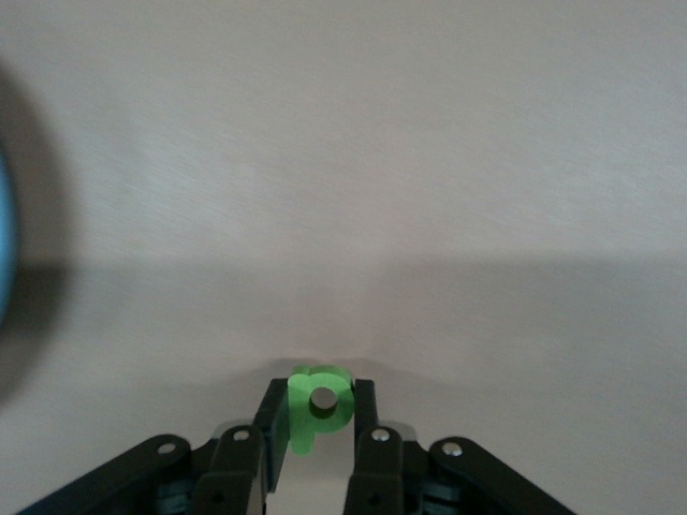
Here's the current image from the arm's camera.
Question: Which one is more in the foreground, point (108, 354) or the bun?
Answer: not in this picture

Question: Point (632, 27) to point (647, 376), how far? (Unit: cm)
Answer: 14 cm

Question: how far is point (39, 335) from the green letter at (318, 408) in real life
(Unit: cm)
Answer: 13 cm

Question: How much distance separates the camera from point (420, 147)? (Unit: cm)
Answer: 17 cm

